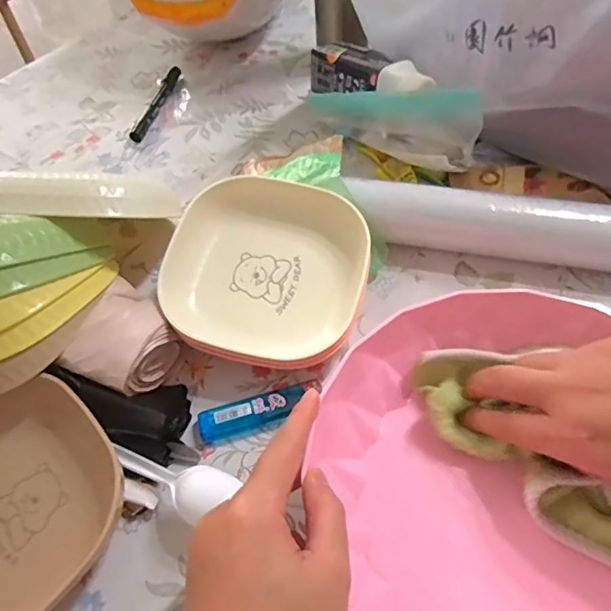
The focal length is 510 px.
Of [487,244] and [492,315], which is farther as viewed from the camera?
[487,244]

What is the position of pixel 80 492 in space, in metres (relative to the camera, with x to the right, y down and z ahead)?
(-0.137, 0.115, 0.312)

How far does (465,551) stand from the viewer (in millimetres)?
293

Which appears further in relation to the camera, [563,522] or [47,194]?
[47,194]

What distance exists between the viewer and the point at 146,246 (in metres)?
0.454

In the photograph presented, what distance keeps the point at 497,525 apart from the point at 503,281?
189 millimetres

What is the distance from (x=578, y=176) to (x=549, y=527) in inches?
11.93

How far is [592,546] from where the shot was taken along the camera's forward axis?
0.284 meters

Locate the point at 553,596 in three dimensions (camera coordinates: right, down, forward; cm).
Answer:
(13.4, 15.8, 27.7)

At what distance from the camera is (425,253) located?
0.432 m

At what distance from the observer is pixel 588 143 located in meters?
0.420

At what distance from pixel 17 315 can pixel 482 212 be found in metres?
0.334

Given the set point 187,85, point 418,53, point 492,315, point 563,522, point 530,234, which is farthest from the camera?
point 187,85

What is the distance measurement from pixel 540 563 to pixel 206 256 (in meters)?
0.292

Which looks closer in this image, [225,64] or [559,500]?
[559,500]

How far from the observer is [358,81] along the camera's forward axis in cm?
49.0

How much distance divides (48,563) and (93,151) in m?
0.414

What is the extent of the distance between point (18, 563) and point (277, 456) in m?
0.179

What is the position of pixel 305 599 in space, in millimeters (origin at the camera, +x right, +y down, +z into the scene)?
(0, 117, 203)

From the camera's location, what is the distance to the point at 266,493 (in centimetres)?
23.0

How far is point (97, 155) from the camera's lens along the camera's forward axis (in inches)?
21.43

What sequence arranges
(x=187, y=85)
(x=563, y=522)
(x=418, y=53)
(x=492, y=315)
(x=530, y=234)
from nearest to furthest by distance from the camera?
(x=563, y=522) < (x=492, y=315) < (x=530, y=234) < (x=418, y=53) < (x=187, y=85)

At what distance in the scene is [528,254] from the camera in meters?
0.405
